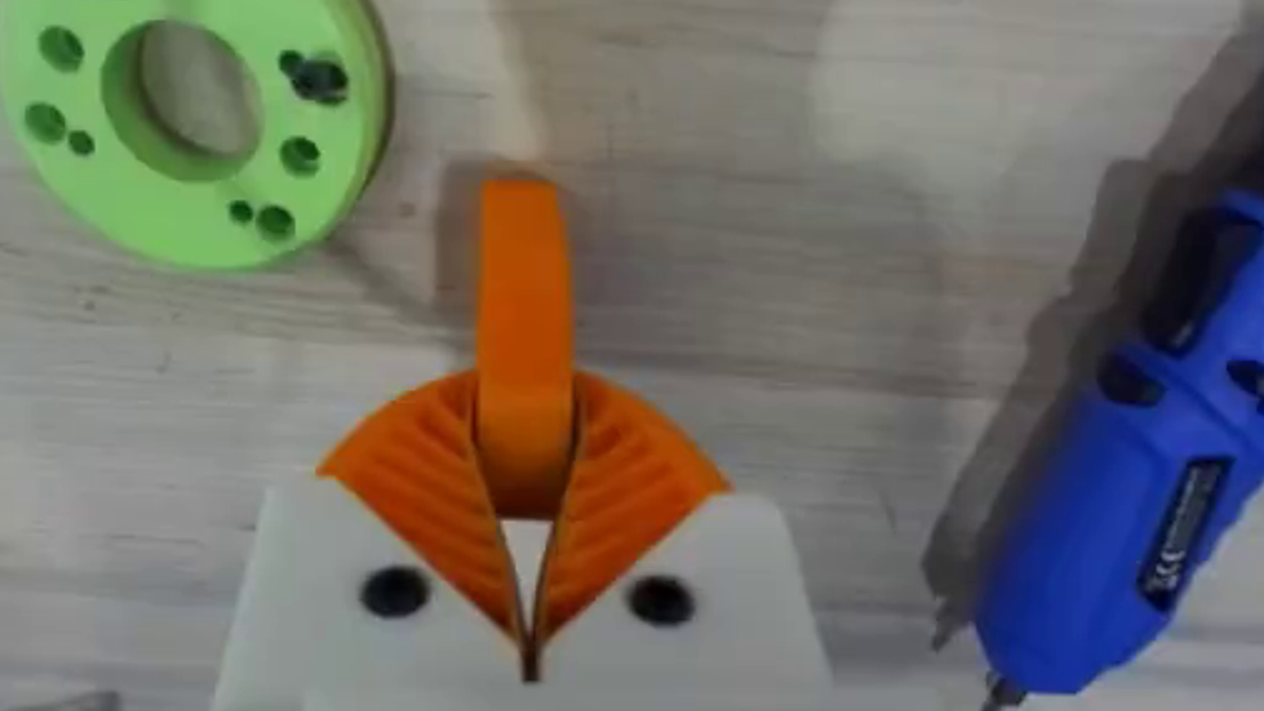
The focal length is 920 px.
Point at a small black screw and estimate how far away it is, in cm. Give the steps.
Position in the image: (399, 584)
Endpoints: (361, 592), (429, 592)
Apparent span = 429 - 361 = 68 px
Actual span ~ 1.1 cm
Distance from the camera = focal length * actual span / apparent span = 920 * 1.1 / 68 = 14.9 cm
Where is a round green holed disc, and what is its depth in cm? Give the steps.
Position in the image: (203, 209)
Endpoints: (3, 93), (386, 93)
Apparent span = 386 - 3 = 383 px
Actual span ~ 8.9 cm
Distance from the camera = focal length * actual span / apparent span = 920 * 8.9 / 383 = 21.4 cm
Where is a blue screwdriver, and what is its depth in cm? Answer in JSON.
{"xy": [1177, 436], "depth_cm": 22.3}
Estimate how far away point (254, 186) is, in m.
0.223
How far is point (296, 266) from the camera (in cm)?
25.5
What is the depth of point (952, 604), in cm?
30.8
